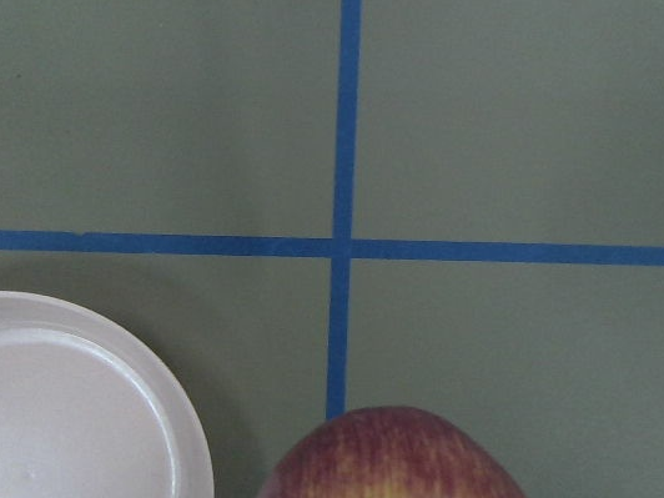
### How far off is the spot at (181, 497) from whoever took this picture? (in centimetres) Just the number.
29.4

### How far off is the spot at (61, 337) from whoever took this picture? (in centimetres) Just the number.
29.4

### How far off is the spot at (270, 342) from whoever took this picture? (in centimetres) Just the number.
30.3

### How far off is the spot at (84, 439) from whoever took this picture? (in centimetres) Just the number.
29.8

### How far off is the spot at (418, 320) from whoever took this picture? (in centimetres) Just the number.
30.2

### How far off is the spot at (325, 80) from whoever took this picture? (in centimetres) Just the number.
29.3

